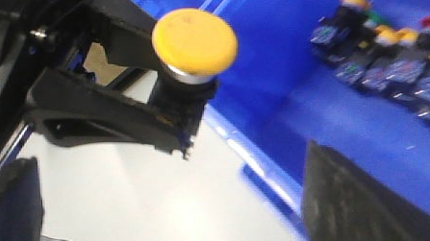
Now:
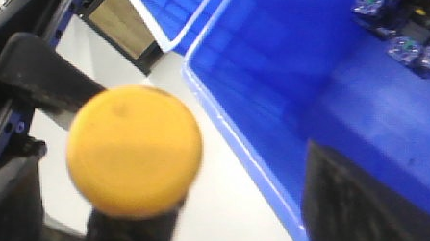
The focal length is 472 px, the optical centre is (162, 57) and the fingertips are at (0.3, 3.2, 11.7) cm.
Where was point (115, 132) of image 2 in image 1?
[185, 29]
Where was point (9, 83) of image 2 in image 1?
[97, 11]
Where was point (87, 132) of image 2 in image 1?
[168, 28]
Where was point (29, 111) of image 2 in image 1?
[86, 49]
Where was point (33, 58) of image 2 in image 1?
out of view
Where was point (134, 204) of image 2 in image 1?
[199, 67]
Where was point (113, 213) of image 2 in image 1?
[185, 72]
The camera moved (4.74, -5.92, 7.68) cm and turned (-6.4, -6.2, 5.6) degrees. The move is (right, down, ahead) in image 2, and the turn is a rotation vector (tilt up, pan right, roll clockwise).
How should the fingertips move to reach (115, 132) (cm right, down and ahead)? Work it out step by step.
Match in image 1: (185, 29)
Lens distortion: small
Corrected for the turn = (185, 29) rotated by (6.4, 6.2, -5.6) degrees = (232, -30)
Disparity in y = -30 - 132 = -162 px
Pixels from centre = -30 - 57 = -87 px
Depth = (focal length * move down - pixels from centre * move ahead) / disparity = (472 * (-5.92) - (-87) * 7.68) / (-162) = (-2794.24 - (-668.16)) / (-162) = -2126.08 / (-162) = 13.1 cm
Right of the camera = (x - centre x) * depth / focal length = (115 - 162) * 13.1 / 472 = -1.3 cm
Down from the camera = (y - centre y) * depth / focal length = (132 - 57) * 13.1 / 472 = 2.1 cm
From the fingertips = (right, down, depth) - fingertips = (-1.3, 2.1, 13.1) - (0.3, 3.2, 11.7) = (-1.6, -1.1, 1.4) cm
Would closing now pinch that exact spot? no
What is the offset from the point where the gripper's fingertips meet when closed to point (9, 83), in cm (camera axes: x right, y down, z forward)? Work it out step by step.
Match in image 1: (97, 11)
Lens distortion: small
Corrected for the turn = (97, 11) rotated by (6.4, 6.2, -5.6) degrees = (141, -38)
Disparity in x = 141 - 9 = 132 px
Pixels from centre = 141 - 162 = -21 px
Depth = (focal length * move right - pixels from centre * move ahead) / disparity = (472 * 4.74 - (-21) * 7.68) / 132 = (2237.28 - (-161.28)) / 132 = 2398.56 / 132 = 18.2 cm
Right of the camera = (x - centre x) * depth / focal length = (9 - 162) * 18.2 / 472 = -5.9 cm
Down from the camera = (y - centre y) * depth / focal length = (83 - 57) * 18.2 / 472 = 1.0 cm
From the fingertips = (right, down, depth) - fingertips = (-5.9, 1.0, 18.2) - (0.3, 3.2, 11.7) = (-6.2, -2.2, 6.5) cm
Would closing now pinch that exact spot? no
